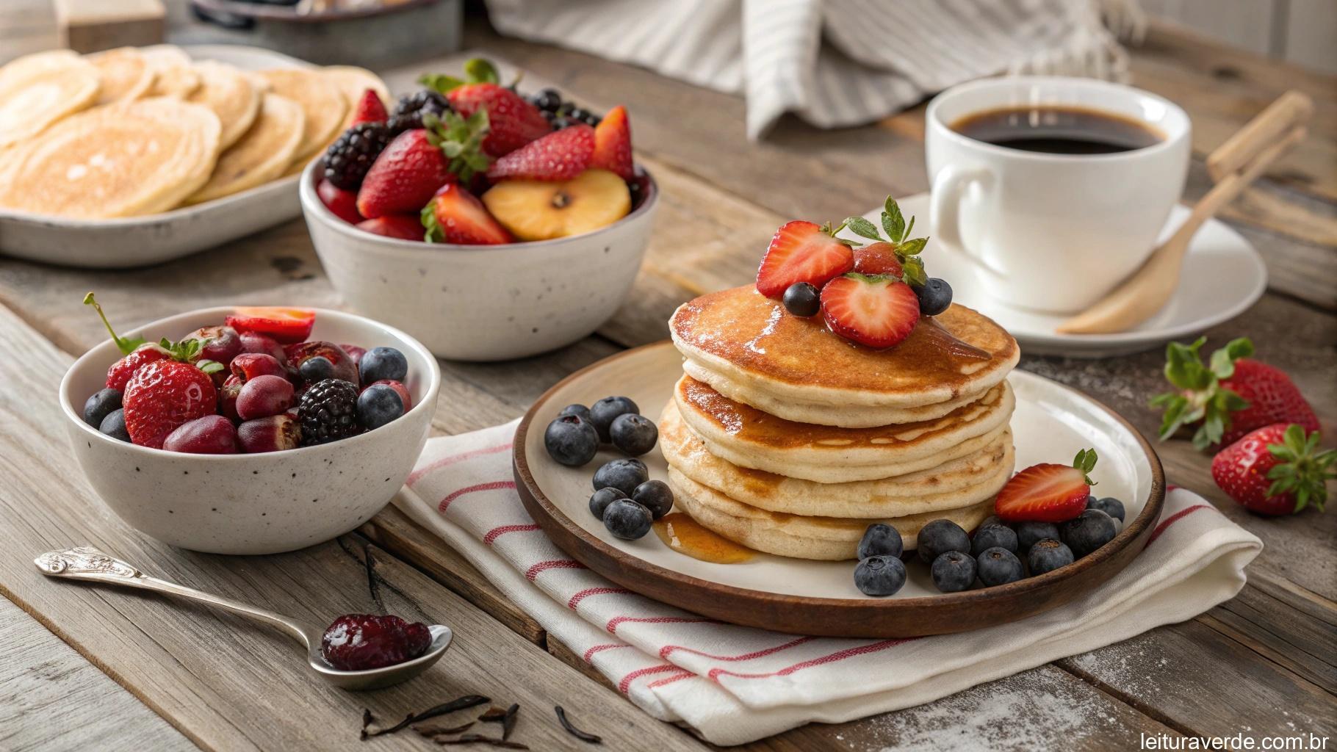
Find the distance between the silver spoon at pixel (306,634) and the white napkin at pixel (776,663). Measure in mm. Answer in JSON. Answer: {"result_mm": 158}
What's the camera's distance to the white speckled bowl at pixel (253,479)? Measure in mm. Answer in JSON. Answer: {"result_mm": 650}
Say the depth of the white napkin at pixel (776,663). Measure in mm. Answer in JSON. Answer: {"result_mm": 626}
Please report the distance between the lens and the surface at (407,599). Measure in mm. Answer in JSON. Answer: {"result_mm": 673}
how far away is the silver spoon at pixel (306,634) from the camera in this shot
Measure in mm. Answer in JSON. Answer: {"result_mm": 634}
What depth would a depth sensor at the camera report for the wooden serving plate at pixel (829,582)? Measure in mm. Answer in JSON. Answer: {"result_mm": 653}
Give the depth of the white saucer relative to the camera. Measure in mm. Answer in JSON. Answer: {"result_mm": 871}
